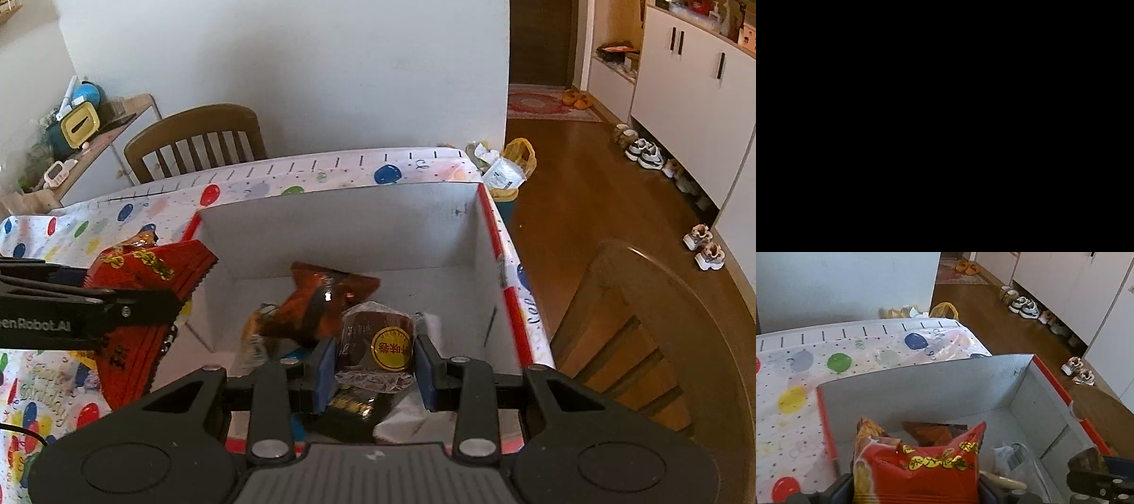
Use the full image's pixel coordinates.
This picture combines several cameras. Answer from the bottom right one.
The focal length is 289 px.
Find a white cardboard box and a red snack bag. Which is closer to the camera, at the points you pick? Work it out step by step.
White cardboard box: pixel (922, 389), depth ≈ 32.4 cm
Red snack bag: pixel (922, 489), depth ≈ 11.8 cm
Comparison: 11.8 < 32.4
Closer: red snack bag
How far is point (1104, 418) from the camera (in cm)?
45.7
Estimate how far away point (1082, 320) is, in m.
1.676
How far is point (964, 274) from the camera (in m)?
2.516
